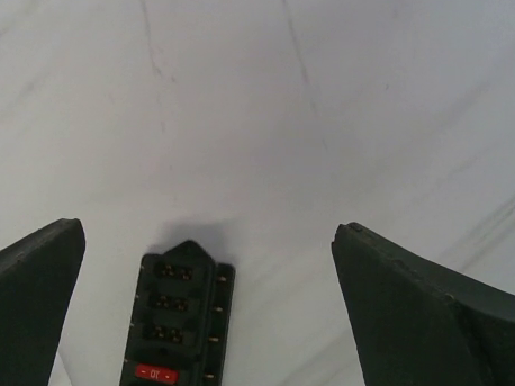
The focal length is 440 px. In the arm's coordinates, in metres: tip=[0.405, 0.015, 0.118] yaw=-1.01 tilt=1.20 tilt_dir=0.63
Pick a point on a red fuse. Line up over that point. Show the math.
Red fuse: at (147, 371)
Going straight down, the gripper lands at: (239, 267)
Gap right in the image ≈ -0.046 m
Gap up in the image ≈ -0.054 m
Image right, in the arm's axes = (cos(yaw), sin(yaw)) = (cos(-1.01), sin(-1.01)) = (0.532, -0.847)
Image up, in the arm's axes = (-sin(yaw), cos(yaw)) = (0.847, 0.532)
Move = gap right * image right + gap up * image up = -0.046 * (0.532, -0.847) + (-0.054) * (0.847, 0.532) = (-0.070, 0.010) m
Target = tip + move = (0.405, 0.015) + (-0.070, 0.010) = (0.335, 0.025) m
Distance to move = sqrt((-0.070)^2 + 0.010^2) = 0.071 m
Already lined up (within 0.02 m)? 0.071 >= 0.02, so no
